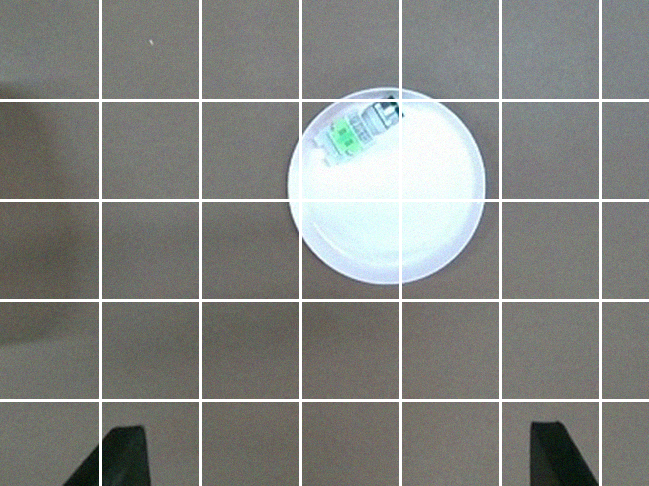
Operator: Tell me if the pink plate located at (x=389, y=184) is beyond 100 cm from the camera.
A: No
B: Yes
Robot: A
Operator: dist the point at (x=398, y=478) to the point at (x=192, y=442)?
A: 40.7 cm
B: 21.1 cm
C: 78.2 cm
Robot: B
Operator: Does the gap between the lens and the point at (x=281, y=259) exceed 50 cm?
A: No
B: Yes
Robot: B
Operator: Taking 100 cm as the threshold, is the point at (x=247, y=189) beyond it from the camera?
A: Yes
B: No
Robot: B
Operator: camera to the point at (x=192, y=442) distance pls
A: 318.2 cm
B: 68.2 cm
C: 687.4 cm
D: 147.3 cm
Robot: B
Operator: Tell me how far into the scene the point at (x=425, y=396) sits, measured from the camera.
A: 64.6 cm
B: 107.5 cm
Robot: A
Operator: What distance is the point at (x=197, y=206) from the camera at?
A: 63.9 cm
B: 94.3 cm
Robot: A
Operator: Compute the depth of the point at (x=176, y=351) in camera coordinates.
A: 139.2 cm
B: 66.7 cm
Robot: B
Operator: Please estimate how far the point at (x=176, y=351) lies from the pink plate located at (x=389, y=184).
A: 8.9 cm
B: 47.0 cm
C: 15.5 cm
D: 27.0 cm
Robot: D
